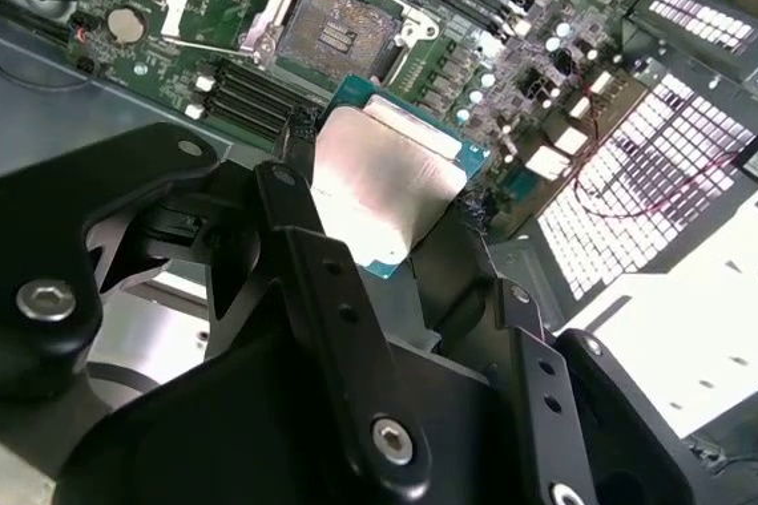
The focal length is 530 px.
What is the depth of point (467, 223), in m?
0.14
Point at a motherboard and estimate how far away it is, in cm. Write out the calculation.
Position in the image: (229, 11)
Opposite edges: (73, 37), (619, 37)
Size in the image = 619 − 73 = 546 px
Real size ≈ 32.0 cm
Depth = focal length × real size ÷ size in the image = 530 × 32.0 ÷ 546 = 31.1 cm
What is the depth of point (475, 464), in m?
0.07
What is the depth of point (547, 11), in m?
0.30
